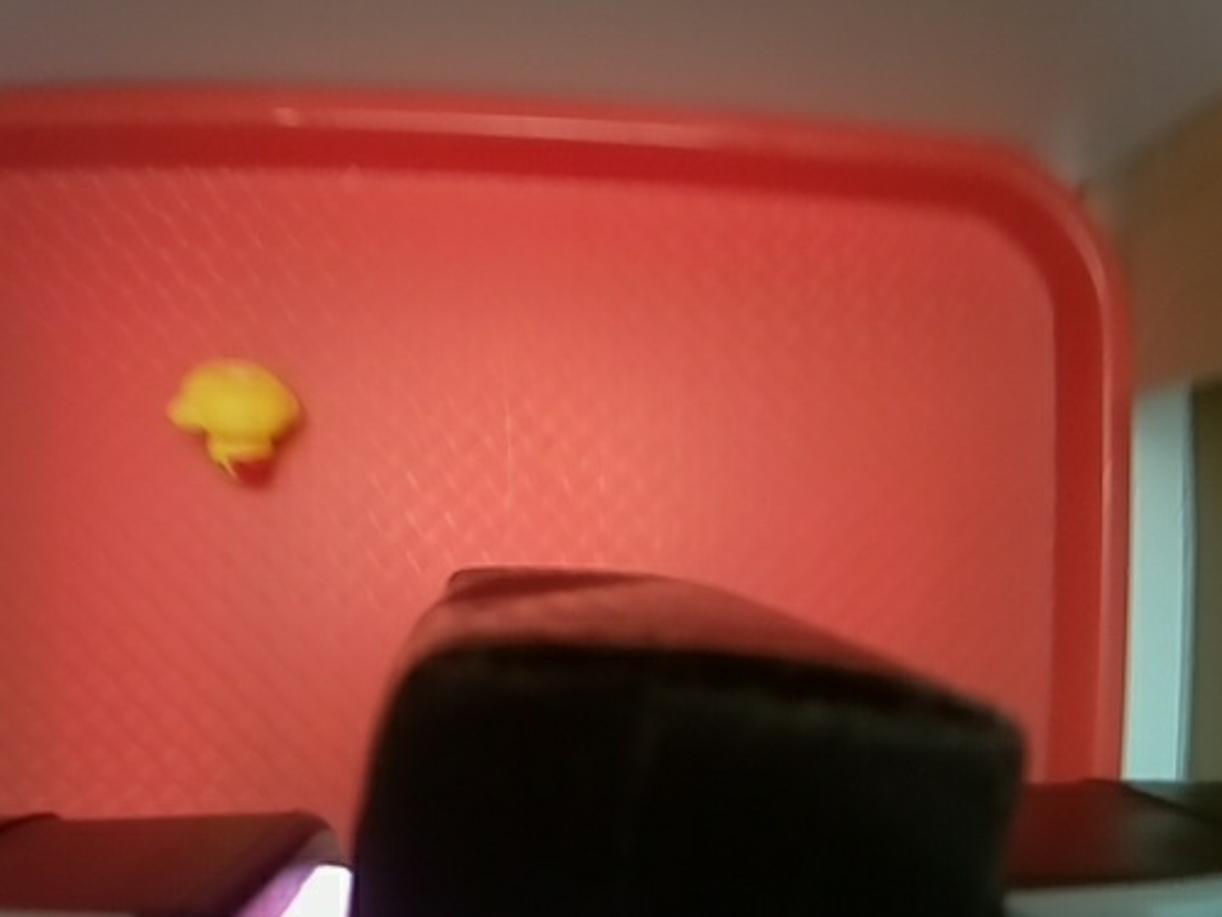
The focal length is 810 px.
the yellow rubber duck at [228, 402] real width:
2.9 centimeters
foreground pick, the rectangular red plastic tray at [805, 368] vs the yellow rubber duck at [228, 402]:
The yellow rubber duck
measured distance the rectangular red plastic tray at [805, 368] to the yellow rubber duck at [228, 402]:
17.7 centimeters
